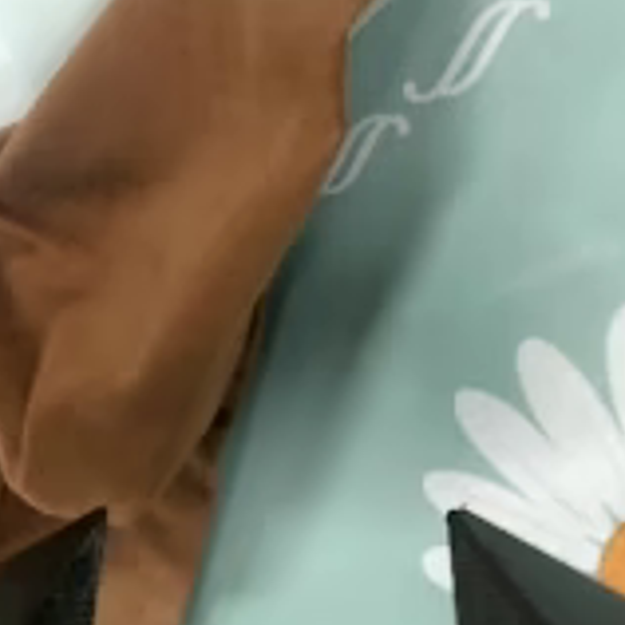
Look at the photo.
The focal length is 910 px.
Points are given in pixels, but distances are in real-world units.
A straight line from the spot at column 567, row 215 to the spot at column 334, row 81 would be 58 millimeters long.
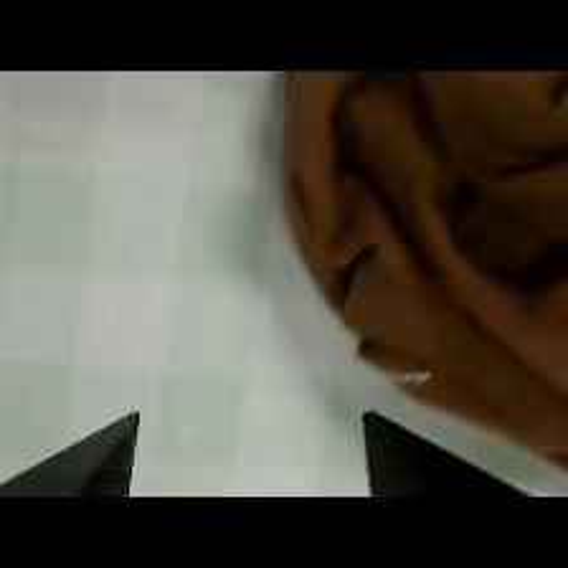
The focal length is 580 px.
A straight line from the spot at column 308, row 267 to the spot at column 54, row 396 would be 132 millimeters long.
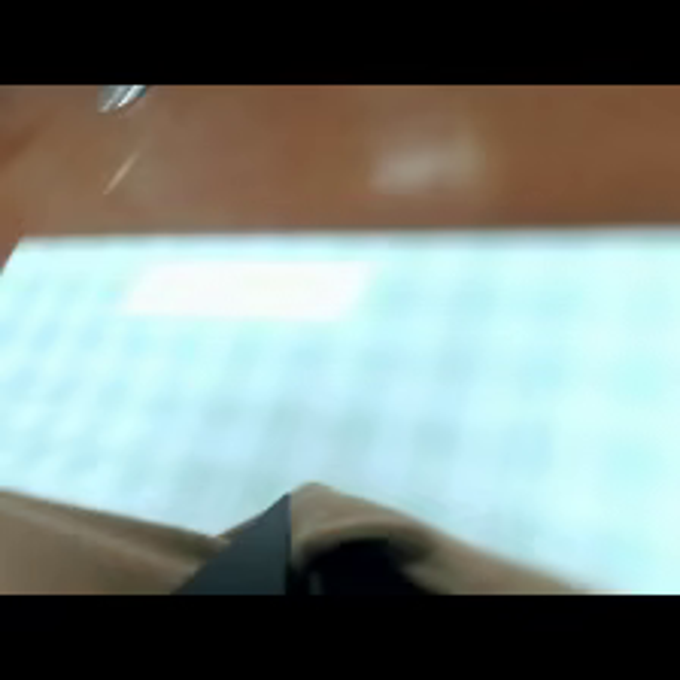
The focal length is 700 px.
A straight line from the spot at column 256, row 560 to the spot at column 232, row 557 would be 6 millimeters long.
